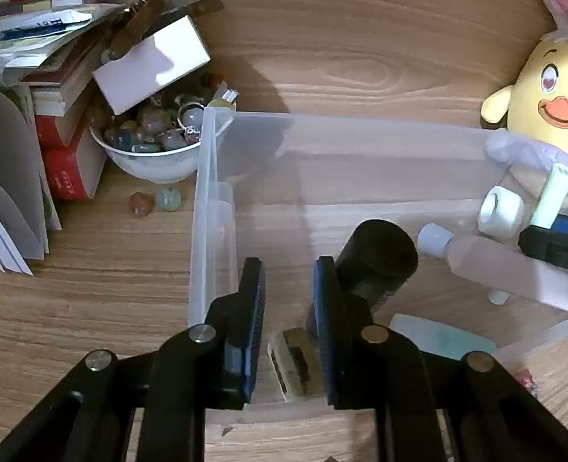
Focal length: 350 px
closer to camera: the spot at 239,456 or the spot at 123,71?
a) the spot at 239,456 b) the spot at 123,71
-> a
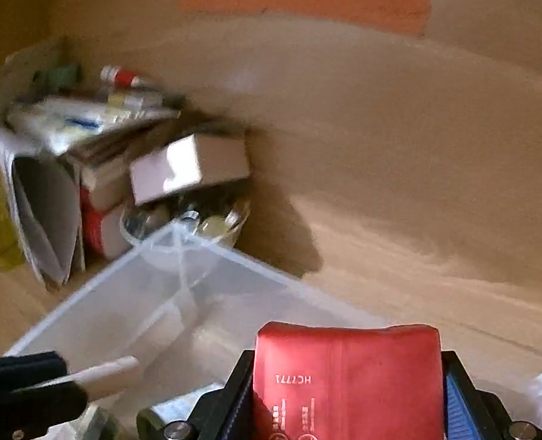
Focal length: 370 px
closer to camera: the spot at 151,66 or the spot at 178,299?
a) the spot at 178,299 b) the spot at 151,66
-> a
